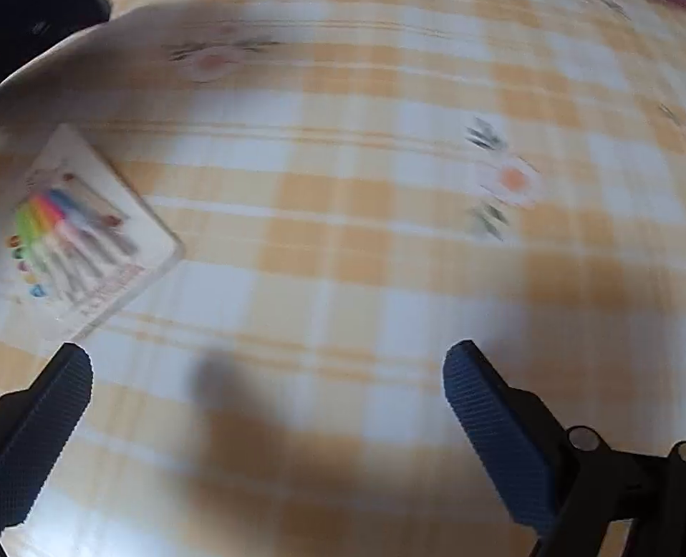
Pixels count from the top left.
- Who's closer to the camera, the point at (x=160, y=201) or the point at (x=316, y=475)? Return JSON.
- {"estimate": "point at (x=316, y=475)"}
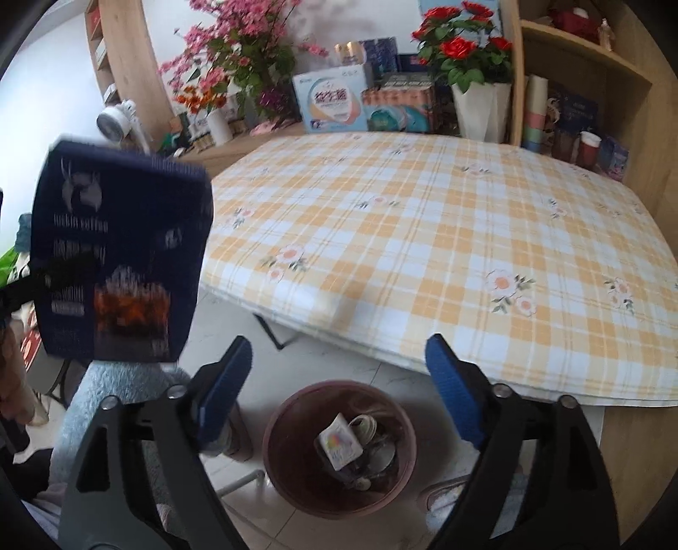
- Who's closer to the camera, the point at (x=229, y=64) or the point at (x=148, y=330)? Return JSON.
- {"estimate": "point at (x=148, y=330)"}
